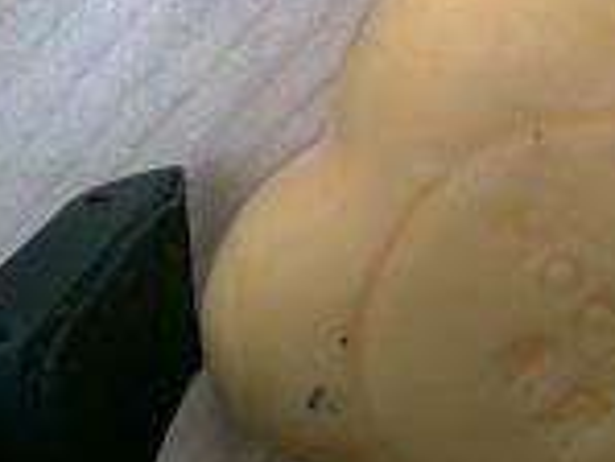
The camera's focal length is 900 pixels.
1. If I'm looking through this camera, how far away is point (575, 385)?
It's 6.5cm away.
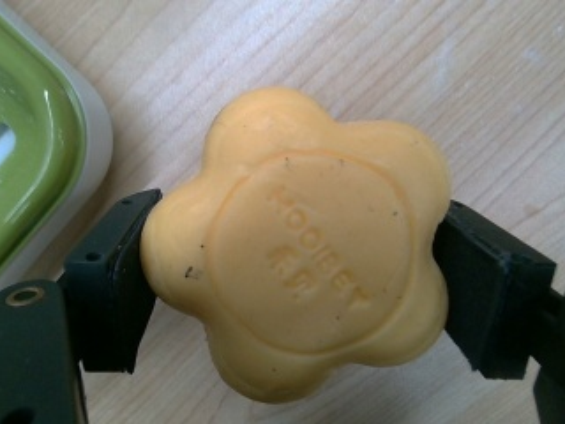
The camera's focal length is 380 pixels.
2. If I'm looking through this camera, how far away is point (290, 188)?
It's 6.7cm away.
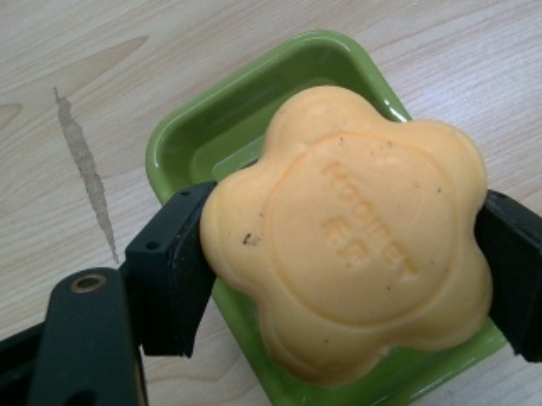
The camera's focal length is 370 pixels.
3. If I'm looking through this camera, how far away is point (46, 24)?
It's 19.9cm away.
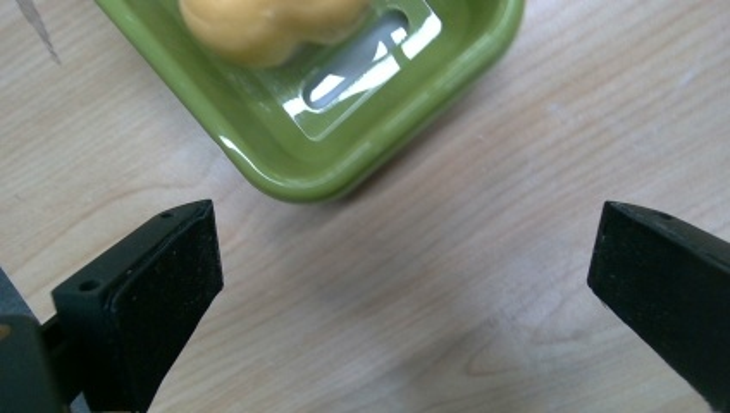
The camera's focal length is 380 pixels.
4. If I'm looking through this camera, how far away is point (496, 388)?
It's 14.4cm away.
